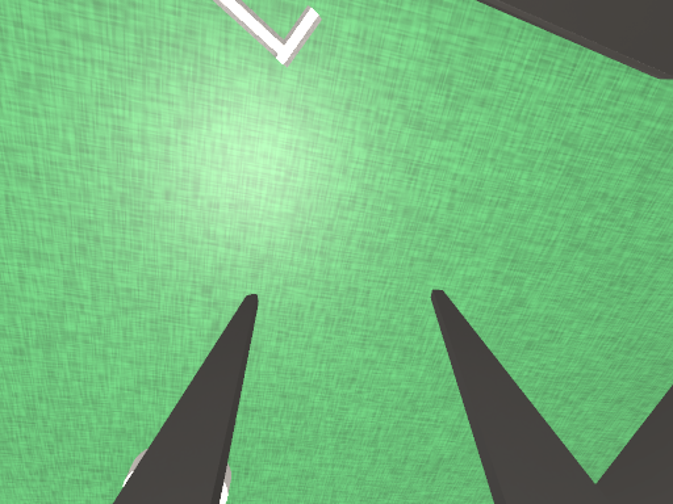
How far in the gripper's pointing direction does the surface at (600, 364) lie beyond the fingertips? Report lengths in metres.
approx. 0.079 m
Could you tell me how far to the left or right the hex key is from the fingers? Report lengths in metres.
left: 0.036 m
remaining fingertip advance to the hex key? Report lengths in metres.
approx. 0.113 m
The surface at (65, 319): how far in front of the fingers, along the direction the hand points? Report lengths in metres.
approx. 0.076 m
